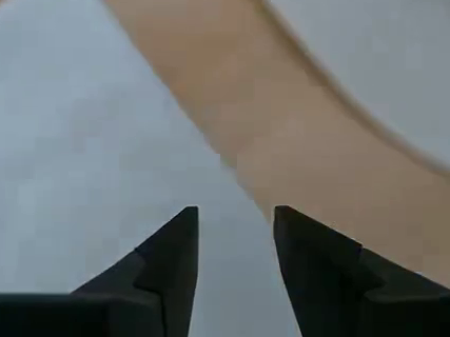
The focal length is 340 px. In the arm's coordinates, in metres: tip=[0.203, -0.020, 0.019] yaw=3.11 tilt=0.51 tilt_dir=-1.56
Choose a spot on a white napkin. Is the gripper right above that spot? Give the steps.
White napkin: pixel (42, 154)
Going straight down, the gripper lands at: (232, 219)
Gap right in the image ≈ -0.083 m
Gap up in the image ≈ 0.028 m
Image right, in the arm's axes = (cos(yaw), sin(yaw)) = (cos(3.11), sin(3.11)) = (-1.000, 0.032)
Image up, in the arm's axes = (-sin(yaw), cos(yaw)) = (-0.032, -1.000)
Move = gap right × image right + gap up × image up = -0.083 × (-1.000, 0.032) + 0.028 × (-0.032, -1.000) = (0.082, -0.031) m
Goal = tip + move = (0.203, -0.020) + (0.082, -0.031) = (0.285, -0.051) m
Distance to move = √(0.082² + (-0.031)²) = 0.088 m
Lined up (within 0.02 m)? 0.088 ≥ 0.02, so no
